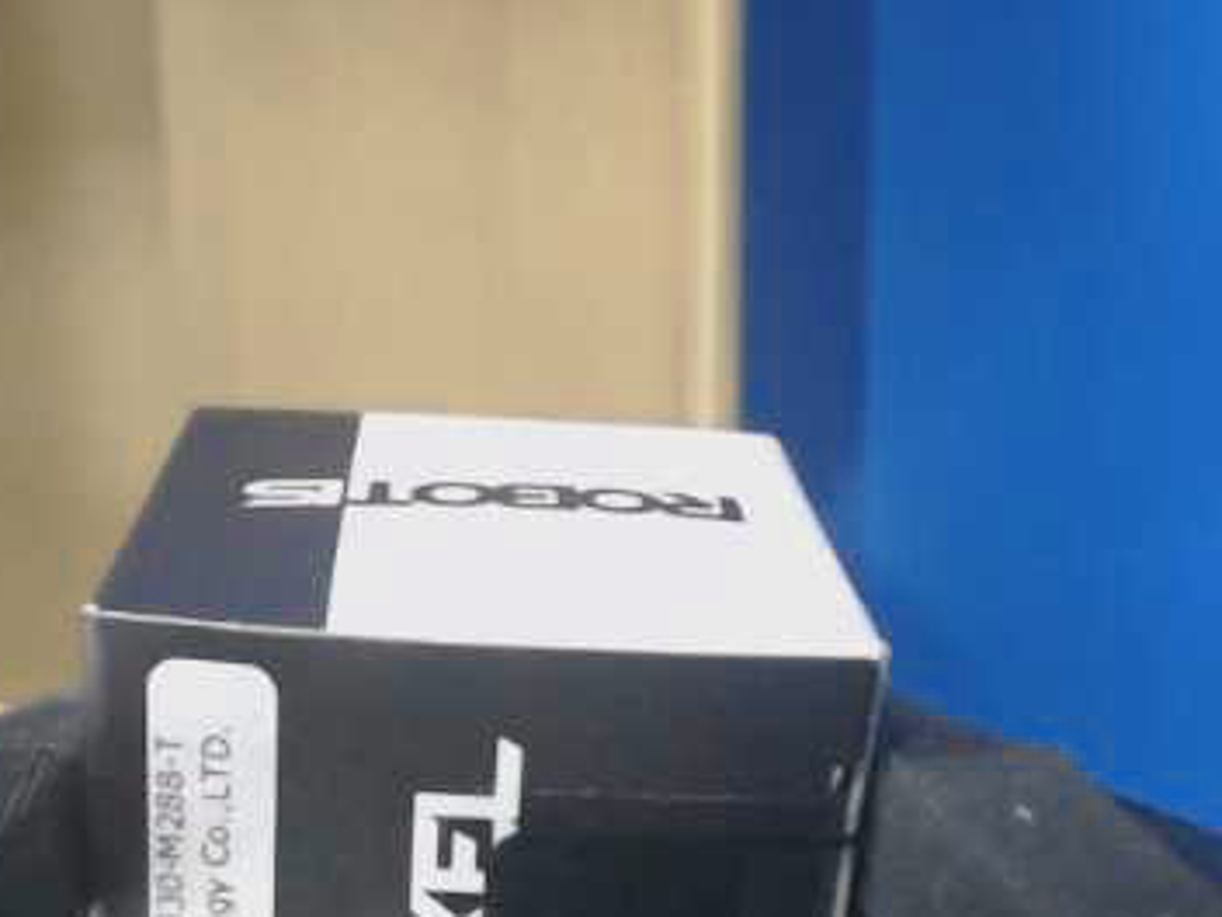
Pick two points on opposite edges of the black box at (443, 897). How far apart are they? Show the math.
Real size ≈ 4.5 cm
Endpoints: (102, 897), (845, 897)
Apparent size = 845 − 102 = 743 px
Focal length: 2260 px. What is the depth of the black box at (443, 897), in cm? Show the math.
Distance = focal length × real size ÷ apparent size = 2260 × 4.5 ÷ 743 = 13.7 cm
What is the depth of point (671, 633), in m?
0.135
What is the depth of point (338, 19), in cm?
39.5
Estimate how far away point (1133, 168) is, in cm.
39.2
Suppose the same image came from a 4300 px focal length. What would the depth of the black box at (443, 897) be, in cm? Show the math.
Distance = focal length × real size ÷ apparent size = 4300 × 4.5 ÷ 743 = 26.0 cm
